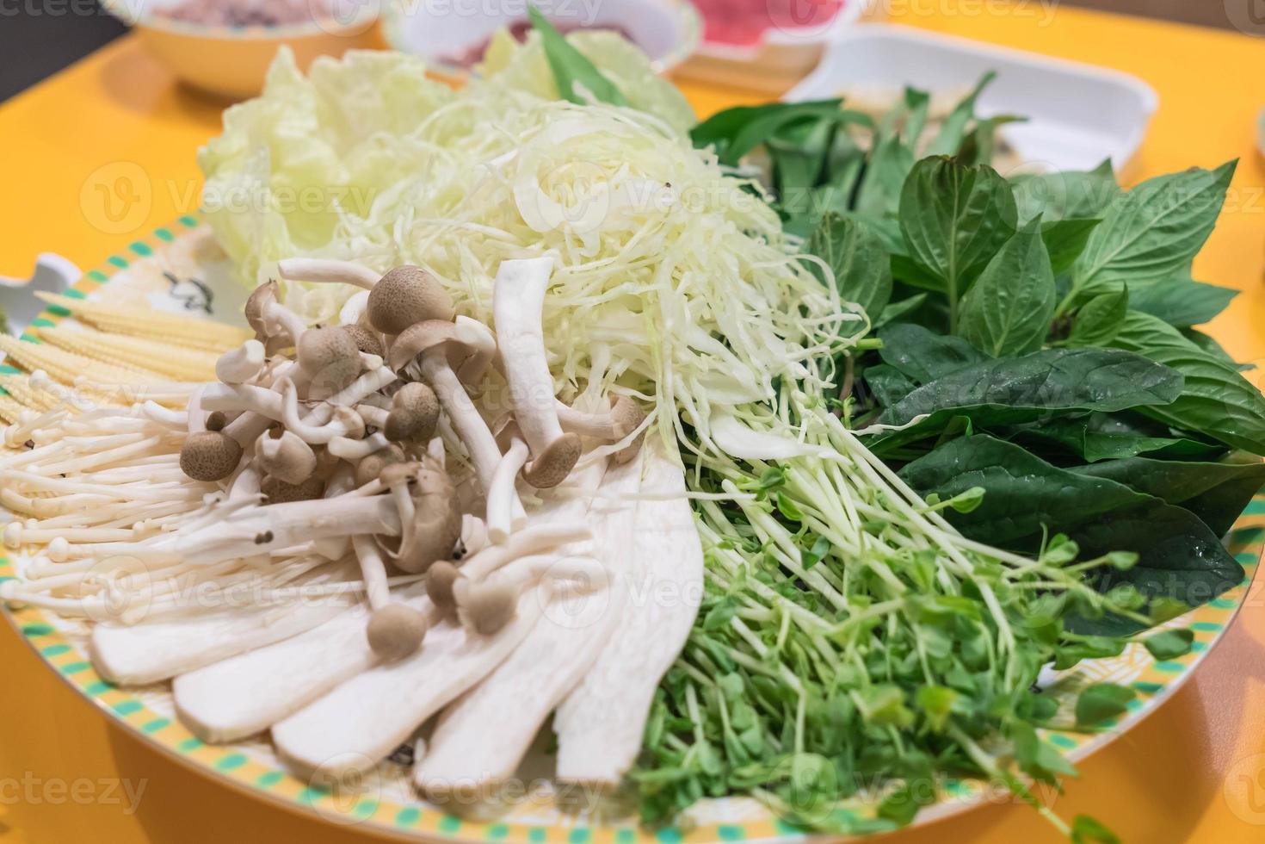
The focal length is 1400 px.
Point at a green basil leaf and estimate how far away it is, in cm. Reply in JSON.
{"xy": [1082, 519], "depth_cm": 32.9}
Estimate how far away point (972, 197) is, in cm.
38.2
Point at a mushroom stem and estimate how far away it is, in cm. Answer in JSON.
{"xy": [281, 528], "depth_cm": 31.2}
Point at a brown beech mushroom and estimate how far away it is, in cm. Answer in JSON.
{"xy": [530, 369], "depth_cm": 34.1}
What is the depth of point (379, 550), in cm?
32.3
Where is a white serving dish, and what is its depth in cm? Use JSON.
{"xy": [1020, 88], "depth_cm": 63.0}
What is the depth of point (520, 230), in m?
0.380
